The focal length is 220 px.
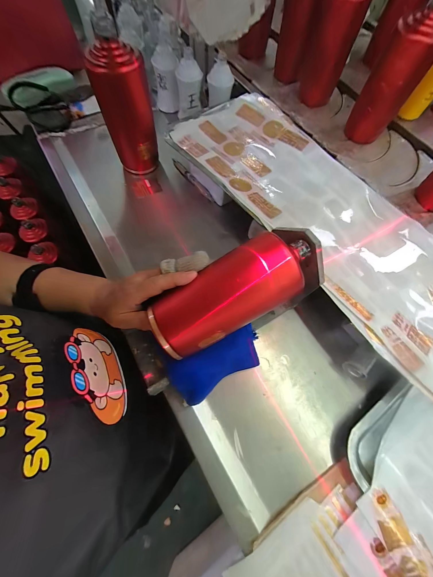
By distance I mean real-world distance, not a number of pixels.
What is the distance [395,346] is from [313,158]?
0.33m

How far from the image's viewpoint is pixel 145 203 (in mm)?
436

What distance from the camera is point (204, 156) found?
40.2cm

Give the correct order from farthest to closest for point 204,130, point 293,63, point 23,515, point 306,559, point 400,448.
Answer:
point 293,63
point 204,130
point 400,448
point 306,559
point 23,515

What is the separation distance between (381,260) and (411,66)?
318 millimetres

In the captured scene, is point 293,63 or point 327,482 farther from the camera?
point 293,63

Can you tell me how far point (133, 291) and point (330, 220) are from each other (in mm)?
316

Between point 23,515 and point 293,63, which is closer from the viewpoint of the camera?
point 23,515

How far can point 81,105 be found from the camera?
48.8cm

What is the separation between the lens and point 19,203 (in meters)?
0.63

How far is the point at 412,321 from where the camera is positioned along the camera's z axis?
303 millimetres

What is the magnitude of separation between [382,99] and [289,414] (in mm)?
559

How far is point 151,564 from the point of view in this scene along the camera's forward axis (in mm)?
716

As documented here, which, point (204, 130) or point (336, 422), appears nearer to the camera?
point (336, 422)

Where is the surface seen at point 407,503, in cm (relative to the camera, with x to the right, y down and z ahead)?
(22.2, 24.9, 25.4)

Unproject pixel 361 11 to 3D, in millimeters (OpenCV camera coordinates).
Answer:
(261, -498, 393)

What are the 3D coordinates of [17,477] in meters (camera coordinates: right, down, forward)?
(-0.133, 0.126, 0.146)

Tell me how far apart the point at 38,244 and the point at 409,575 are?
875 millimetres

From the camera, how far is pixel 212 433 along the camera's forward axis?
28.1 cm

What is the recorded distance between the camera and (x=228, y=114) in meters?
0.45

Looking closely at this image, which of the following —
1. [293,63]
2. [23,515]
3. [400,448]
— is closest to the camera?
[23,515]

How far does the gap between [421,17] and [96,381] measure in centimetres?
67.5

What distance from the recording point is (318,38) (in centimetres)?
46.4
